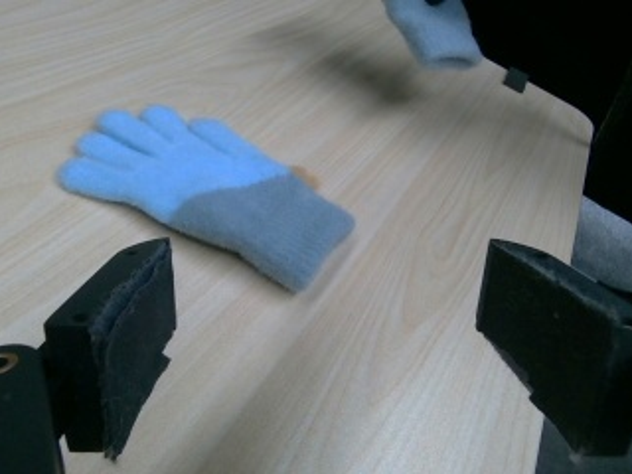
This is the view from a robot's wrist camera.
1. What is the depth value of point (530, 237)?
Roughly 27.0 centimeters
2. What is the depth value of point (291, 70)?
Roughly 31.1 centimeters
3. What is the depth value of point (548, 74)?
Roughly 45.3 centimeters
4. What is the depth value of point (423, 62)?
Roughly 27.1 centimeters
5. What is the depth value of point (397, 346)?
Roughly 18.8 centimeters
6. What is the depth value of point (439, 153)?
Roughly 30.2 centimeters
